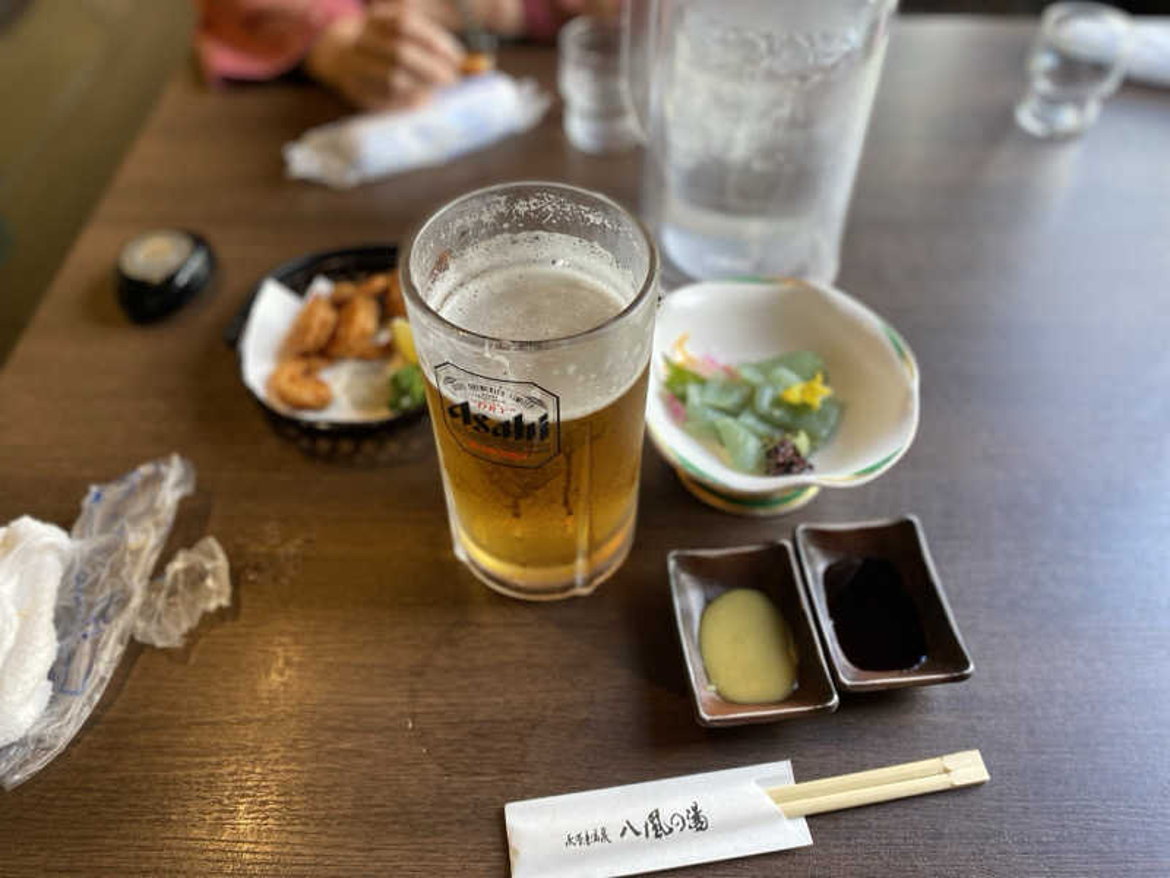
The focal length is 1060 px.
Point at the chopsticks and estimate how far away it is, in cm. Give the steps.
Location: (879, 783)
Edges: (774, 801), (984, 768)
Apparent size = sqrt((984 - 774)**2 + (801 - 768)**2) = 213 px
Real size ~ 7.6 cm
Depth = focal length * real size / apparent size = 1060 * 7.6 / 213 = 37.8 cm
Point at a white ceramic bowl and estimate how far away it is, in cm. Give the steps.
Location: (772, 334)
Edges: (655, 357), (916, 413)
Apparent size = sqrt((916 - 655)**2 + (413 - 357)**2) = 267 px
Real size ~ 11.7 cm
Depth = focal length * real size / apparent size = 1060 * 11.7 / 267 = 46.4 cm
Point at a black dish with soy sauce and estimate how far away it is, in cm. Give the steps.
Location: (881, 605)
Edges: (828, 524), (930, 684)
Apparent size = sqrt((930 - 828)**2 + (684 - 524)**2) = 190 px
Real size ~ 7.4 cm
Depth = focal length * real size / apparent size = 1060 * 7.4 / 190 = 41.3 cm
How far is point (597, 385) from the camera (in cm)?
35.6
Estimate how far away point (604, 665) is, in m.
0.415
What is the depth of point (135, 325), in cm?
53.9
